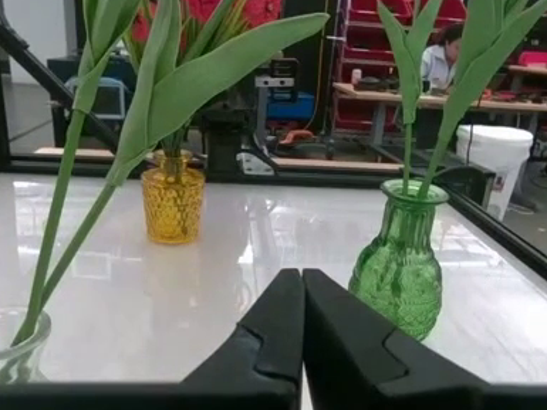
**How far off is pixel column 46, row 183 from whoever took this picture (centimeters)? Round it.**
68 centimeters.

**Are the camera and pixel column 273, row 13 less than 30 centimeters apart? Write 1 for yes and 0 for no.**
0

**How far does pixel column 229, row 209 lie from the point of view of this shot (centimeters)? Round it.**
64 centimeters.

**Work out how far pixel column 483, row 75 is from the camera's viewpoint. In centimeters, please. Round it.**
28 centimeters.

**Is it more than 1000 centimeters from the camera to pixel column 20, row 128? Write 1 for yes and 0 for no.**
0

